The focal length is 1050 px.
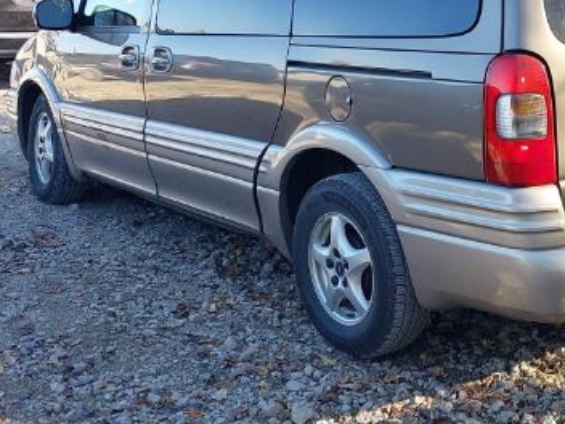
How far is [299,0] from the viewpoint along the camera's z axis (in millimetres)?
4446

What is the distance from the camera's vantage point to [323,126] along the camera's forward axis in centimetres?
426

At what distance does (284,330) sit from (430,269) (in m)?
1.09

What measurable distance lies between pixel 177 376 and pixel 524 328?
148 cm

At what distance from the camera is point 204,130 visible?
16.7ft

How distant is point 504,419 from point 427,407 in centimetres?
30

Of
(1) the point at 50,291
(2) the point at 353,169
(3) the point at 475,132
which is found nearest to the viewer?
(3) the point at 475,132

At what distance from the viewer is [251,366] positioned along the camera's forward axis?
14.3ft

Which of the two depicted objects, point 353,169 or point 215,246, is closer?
point 353,169

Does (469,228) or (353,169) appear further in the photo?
(353,169)

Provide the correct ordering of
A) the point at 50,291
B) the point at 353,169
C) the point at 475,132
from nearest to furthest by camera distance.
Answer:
the point at 475,132
the point at 353,169
the point at 50,291

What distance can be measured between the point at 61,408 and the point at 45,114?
10.4 feet

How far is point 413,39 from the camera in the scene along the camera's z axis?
3.82m

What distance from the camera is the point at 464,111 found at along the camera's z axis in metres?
3.56

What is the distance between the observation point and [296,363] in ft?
14.3

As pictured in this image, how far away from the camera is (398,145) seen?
3.88 metres

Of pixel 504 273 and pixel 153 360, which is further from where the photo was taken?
pixel 153 360

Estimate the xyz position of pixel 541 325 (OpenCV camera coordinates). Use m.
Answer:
(1.12, 0.49, 4.49)

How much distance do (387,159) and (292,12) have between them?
91cm

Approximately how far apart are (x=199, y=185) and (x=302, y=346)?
3.56ft

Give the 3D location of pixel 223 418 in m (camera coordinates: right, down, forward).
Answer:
(-0.21, 0.77, 3.96)

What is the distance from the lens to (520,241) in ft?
11.4

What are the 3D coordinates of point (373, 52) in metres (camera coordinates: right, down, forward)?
(0.35, -0.61, 3.99)
